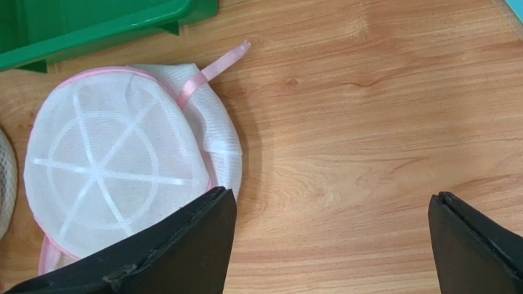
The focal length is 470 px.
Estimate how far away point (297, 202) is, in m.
0.37
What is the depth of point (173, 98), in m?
0.36
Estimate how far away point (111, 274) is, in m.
0.08
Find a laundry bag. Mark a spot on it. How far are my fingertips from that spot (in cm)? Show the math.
Where the fingertips would meet: pixel (329, 196), depth ≈ 14.9 cm
Laundry bag: pixel (135, 143), depth ≈ 34.8 cm
Ahead = object depth - fingertip depth = 34.8 - 14.9 = 19.9 cm
Right of the fingertips ≈ -14.5 cm
Down from the fingertips ≈ -1.7 cm
Total distance = √(ahead² + right² + down²) = √(19.9² + (-14.5)² + (-1.7)²) = 24.7 cm
